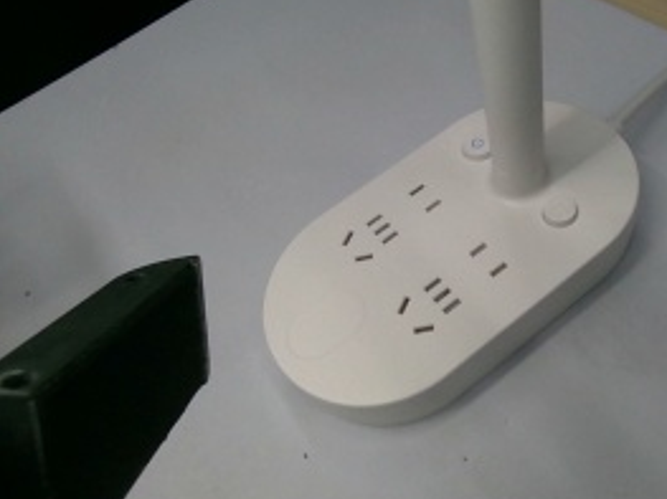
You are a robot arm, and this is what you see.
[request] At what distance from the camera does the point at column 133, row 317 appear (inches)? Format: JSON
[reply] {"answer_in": 3.1}
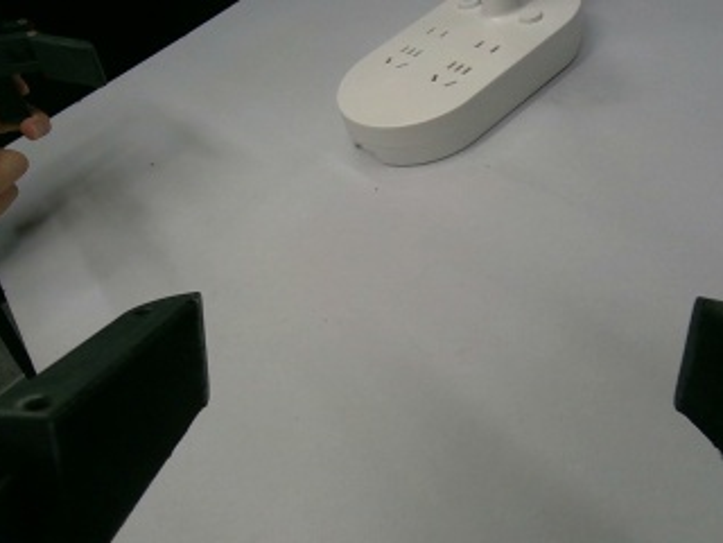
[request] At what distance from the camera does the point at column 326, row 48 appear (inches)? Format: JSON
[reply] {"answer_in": 16.6}
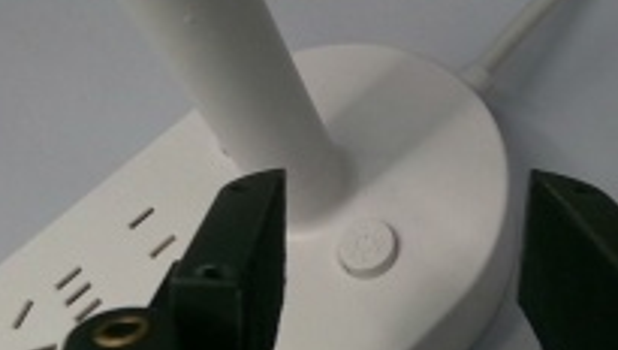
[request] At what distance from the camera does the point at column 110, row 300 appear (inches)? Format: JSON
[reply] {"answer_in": 6.6}
